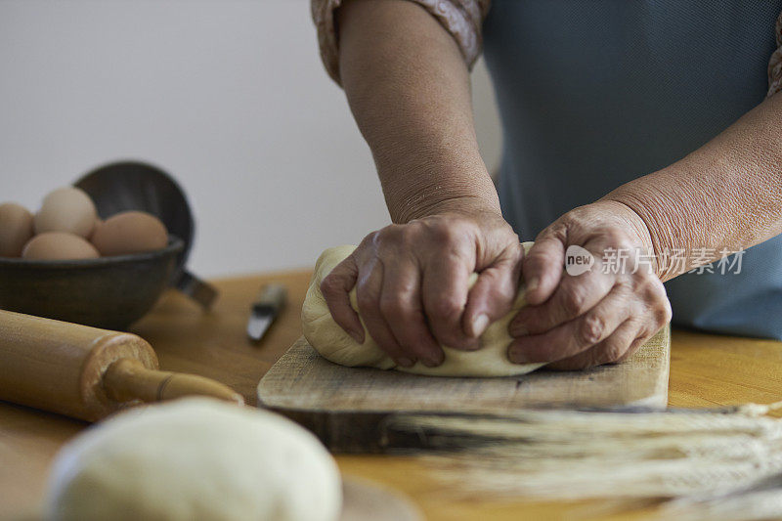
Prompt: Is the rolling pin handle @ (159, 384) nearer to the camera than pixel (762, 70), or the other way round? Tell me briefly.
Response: It looks like the rolling pin handle @ (159, 384) is nearer.

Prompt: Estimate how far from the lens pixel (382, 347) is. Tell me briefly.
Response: 73 centimetres from the camera.

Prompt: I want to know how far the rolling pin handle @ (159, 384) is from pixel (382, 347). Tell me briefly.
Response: About 16 centimetres, straight-line.

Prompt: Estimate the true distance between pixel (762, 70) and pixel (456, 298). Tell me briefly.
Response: approx 41 centimetres

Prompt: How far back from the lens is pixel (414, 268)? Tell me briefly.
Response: Roughly 71 centimetres from the viewpoint.

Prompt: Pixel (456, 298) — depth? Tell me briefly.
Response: Looks like 69 centimetres.

